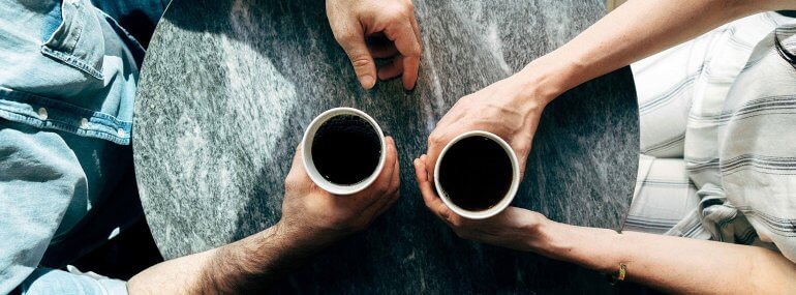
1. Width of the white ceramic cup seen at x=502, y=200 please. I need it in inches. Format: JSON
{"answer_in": 3.2}
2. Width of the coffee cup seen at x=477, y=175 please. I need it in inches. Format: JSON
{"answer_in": 3.4}
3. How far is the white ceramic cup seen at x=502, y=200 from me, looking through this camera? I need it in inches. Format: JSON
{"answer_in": 20.3}
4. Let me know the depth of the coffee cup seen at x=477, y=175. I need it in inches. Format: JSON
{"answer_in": 21.7}
